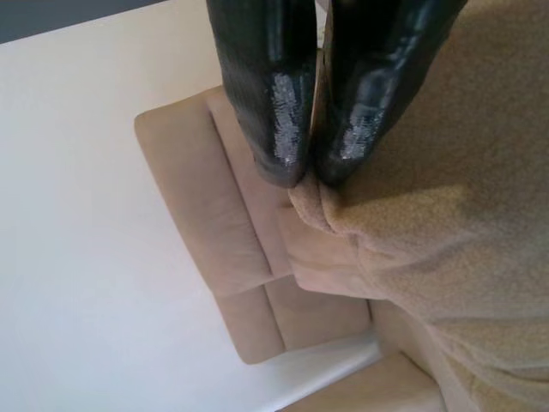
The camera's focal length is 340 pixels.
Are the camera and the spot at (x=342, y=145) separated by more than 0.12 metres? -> no
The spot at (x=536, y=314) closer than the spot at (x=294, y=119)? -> no
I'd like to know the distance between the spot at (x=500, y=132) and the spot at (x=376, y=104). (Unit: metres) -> 0.044
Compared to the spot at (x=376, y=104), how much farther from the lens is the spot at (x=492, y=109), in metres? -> 0.025
